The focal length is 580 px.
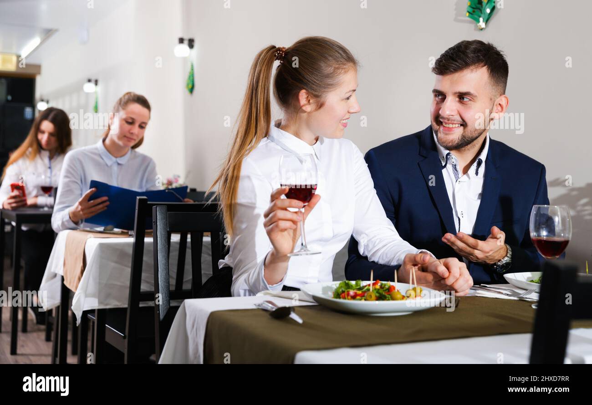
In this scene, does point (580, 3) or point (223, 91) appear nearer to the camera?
point (580, 3)

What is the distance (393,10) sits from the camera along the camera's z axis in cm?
295

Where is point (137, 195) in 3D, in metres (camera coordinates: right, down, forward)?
(-0.72, -0.03, 2.65)

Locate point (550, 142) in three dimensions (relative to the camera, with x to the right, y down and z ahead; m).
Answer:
(0.98, -0.23, 2.23)

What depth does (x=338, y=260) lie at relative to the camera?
2.63 m

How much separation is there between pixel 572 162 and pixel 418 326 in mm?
1488

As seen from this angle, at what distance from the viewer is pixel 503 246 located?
1688 millimetres

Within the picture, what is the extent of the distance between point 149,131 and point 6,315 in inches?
101

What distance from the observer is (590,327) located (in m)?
1.06

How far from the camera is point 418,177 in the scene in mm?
2045

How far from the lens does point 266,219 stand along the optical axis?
1224 millimetres

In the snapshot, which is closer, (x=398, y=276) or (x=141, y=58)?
(x=398, y=276)

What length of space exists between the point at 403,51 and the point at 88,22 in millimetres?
6406

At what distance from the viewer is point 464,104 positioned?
2.06 meters

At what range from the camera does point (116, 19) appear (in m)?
7.01

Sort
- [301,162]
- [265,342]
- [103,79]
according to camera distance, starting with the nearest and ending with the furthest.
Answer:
[265,342], [301,162], [103,79]

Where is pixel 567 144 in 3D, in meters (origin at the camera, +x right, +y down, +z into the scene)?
(1.02, -0.22, 2.17)

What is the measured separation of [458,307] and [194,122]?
462 cm

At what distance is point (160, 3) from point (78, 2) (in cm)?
175

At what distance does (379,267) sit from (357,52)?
1.82m

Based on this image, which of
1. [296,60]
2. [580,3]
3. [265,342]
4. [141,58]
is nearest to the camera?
[265,342]

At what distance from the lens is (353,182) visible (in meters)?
1.82

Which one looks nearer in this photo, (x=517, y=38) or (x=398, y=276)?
(x=398, y=276)
